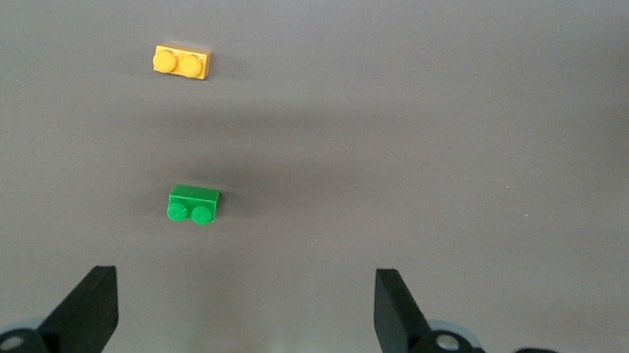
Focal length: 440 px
**Question:** Laying a cloth over one half of the frame, left or right, which half leaves the yellow block located at (173, 60) covered?
**Answer:** left

**Question:** Cropping away the lower part of the picture bit by bit, which of the yellow block located at (173, 60) or the green two-stud brick located at (190, 202) is the last to remain?
**Answer:** the yellow block

**Question:** Which side of the photo, bottom or top, should a crop start from so that the yellow block located at (173, 60) disappears before the green two-stud brick located at (190, 202)?
**Answer:** top

